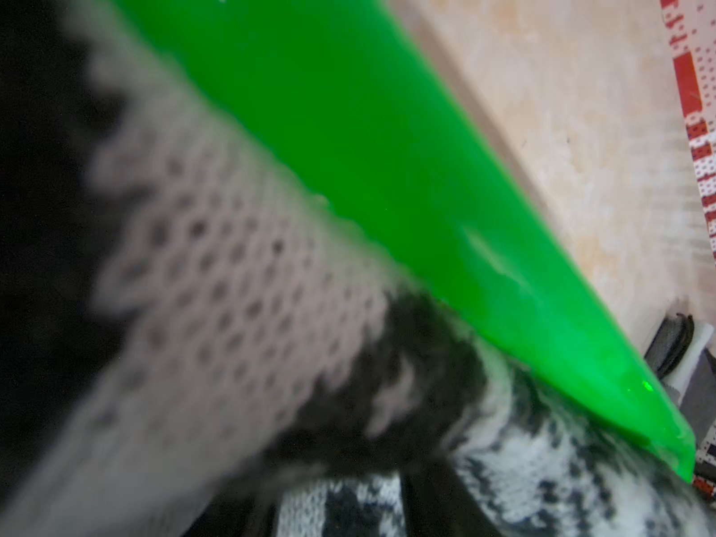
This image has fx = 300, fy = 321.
Need depth of pixel (577, 43) from the camera.
=> 0.203 m
Say which is nearer to the lens: pixel (669, 126) or pixel (535, 112).
=> pixel (535, 112)
I'd like the distance from the camera to pixel (415, 466).
=> 0.074 m
From this vantage point, how far off is pixel (520, 99)?
=> 0.187 m
Judging from the image, how far is pixel (669, 126) from pixel (415, 466)?
=> 0.375 m
Check: pixel (486, 75) nearer than 0.36 m to camera? Write 1 for yes and 0 for no.
=> 1
Tell me the distance between the camera and pixel (666, 31).
=> 0.255 m
